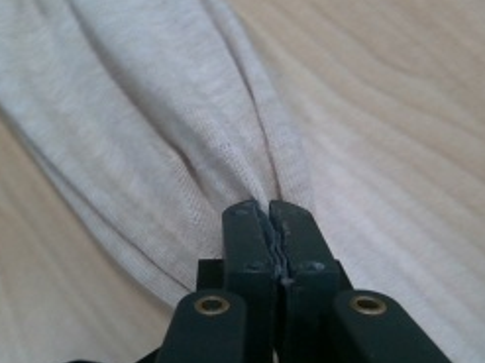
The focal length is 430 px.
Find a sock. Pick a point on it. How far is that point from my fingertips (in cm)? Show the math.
Where the fingertips would meet: pixel (262, 240), depth ≈ 11.2 cm
Sock: pixel (138, 108), depth ≈ 12.2 cm
Forward = object depth - fingertip depth = 12.2 - 11.2 = 1.0 cm
Right of the fingertips ≈ -3.5 cm
Down from the fingertips ≈ -3.7 cm
Distance = sqrt(forward^2 + right^2 + down^2) = sqrt(1.0^2 + (-3.5)^2 + (-3.7)^2) = 5.2 cm
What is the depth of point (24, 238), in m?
0.129
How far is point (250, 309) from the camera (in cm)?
7.5
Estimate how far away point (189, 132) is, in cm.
10.8
